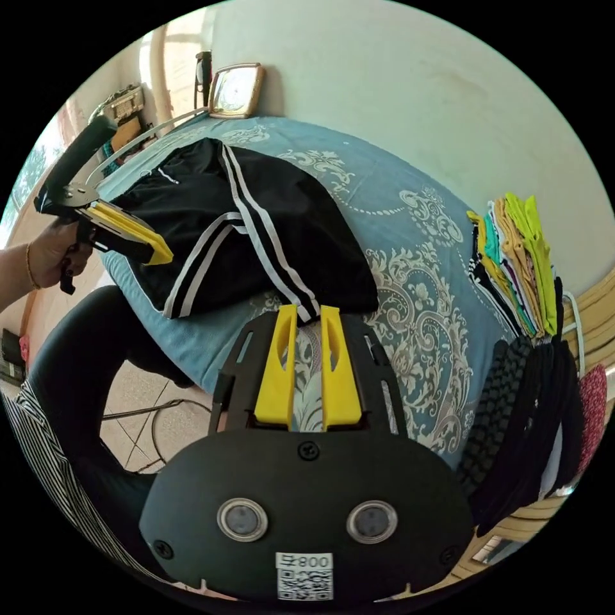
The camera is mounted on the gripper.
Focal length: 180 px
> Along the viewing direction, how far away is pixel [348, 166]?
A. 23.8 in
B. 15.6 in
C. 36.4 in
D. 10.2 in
B
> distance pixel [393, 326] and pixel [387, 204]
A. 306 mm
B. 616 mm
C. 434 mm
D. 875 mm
A
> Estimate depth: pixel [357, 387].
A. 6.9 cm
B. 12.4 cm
A
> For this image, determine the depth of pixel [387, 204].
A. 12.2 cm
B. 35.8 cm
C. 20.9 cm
B
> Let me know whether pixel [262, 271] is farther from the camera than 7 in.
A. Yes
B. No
A
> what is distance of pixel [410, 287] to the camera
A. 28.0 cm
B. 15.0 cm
A
